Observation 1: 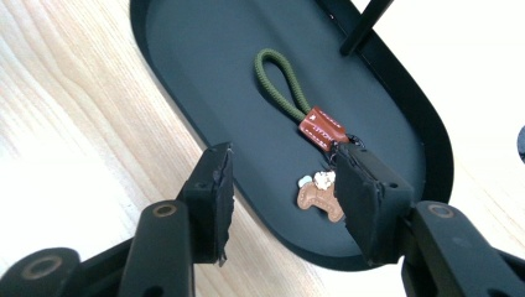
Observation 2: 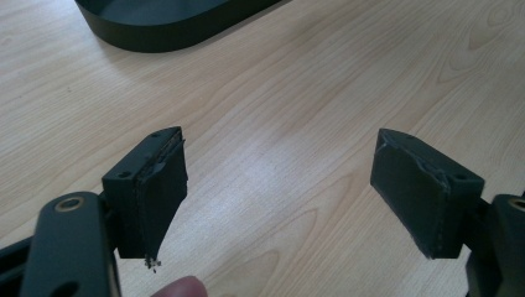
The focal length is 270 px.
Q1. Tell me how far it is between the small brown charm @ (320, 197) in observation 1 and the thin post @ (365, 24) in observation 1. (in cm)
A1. Roughly 13.4 centimeters in a straight line.

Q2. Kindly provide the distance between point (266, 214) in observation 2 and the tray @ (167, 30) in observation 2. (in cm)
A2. About 18.0 centimeters.

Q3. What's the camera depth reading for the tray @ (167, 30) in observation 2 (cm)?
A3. Close to 23.5 centimeters.

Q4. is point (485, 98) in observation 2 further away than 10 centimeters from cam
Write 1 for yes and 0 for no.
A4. 1

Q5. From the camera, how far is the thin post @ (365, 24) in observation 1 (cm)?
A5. Around 19.6 centimeters.

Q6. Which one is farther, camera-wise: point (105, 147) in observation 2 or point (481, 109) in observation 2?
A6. Point (481, 109) in observation 2 is further.

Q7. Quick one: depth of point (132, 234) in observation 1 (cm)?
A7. Around 20.9 centimeters.

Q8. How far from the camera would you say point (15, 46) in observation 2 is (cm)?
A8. The depth is 24.2 centimeters.

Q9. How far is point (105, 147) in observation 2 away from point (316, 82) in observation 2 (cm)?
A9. approx 18.2 centimeters

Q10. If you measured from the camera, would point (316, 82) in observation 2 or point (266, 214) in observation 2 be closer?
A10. Pretty sure it's point (266, 214) in observation 2.

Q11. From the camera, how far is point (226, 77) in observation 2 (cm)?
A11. It's about 24.0 centimeters away.

